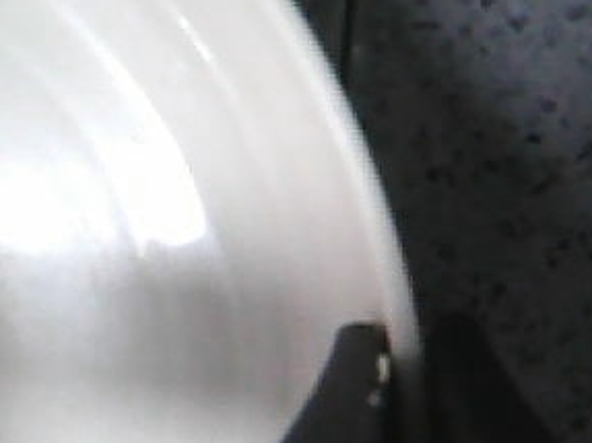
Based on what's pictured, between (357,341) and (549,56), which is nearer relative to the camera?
(357,341)

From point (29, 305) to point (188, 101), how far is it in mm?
37

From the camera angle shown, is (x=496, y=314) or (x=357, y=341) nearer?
(x=357, y=341)

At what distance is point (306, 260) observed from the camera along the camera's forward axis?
0.129 metres

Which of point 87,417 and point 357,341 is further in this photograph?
point 87,417

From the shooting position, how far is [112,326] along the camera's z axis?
0.142 meters

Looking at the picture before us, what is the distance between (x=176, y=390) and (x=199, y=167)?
0.101 ft

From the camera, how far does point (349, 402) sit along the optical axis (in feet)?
0.312

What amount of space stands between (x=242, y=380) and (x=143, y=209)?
0.026m

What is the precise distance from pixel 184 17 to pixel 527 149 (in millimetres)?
48

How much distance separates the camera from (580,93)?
130 millimetres

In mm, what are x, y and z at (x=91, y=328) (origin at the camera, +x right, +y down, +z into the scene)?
(-27, 14, 142)

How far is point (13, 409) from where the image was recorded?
0.482 feet

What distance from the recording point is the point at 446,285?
139 mm

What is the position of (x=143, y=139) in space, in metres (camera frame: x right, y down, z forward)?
(-0.020, -0.011, 0.134)

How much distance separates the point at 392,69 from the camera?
0.134m

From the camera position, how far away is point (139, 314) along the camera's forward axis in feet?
0.461

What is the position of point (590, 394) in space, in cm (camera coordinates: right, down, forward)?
(4.0, 2.4, 13.9)

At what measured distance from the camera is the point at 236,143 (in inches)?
5.07

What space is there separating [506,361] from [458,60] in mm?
42
